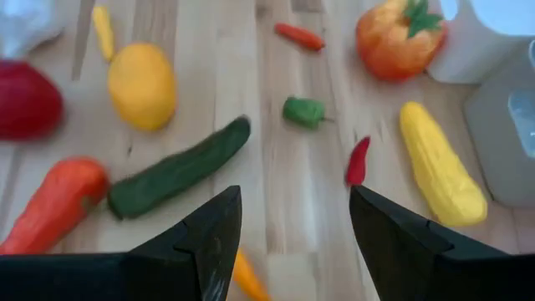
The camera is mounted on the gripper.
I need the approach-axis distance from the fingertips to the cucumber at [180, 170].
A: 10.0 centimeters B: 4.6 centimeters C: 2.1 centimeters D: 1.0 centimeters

A

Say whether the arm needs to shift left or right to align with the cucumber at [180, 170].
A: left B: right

A

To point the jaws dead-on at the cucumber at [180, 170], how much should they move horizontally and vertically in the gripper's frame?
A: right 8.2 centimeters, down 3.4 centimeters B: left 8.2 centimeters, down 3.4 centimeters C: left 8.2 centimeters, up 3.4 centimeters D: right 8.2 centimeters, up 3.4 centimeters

B

